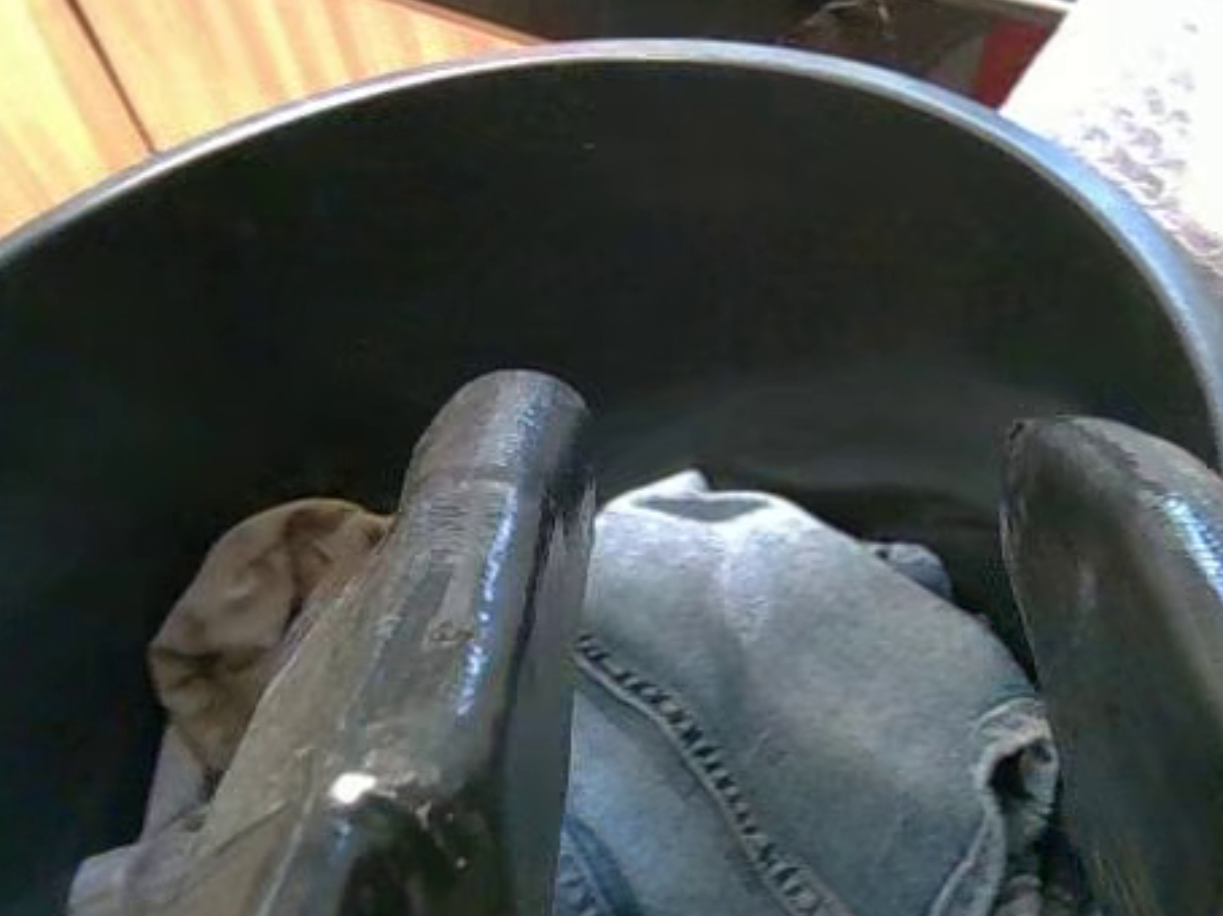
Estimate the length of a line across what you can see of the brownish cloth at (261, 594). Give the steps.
True size ≈ 7.8 cm
Edge pixels: (172, 726), (326, 499)
Apparent size = √((326 - 172)² + (726 - 499)²) = 274 px
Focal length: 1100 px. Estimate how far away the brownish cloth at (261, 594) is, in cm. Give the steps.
Depth = focal length × true size / apparent size = 1100 × 7.8 / 274 = 31.3 cm
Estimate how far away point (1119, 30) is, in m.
0.262
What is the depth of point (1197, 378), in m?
0.178
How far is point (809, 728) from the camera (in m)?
0.317
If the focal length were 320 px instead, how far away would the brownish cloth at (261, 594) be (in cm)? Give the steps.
Depth = focal length × true size / apparent size = 320 × 7.8 / 274 = 9.1 cm
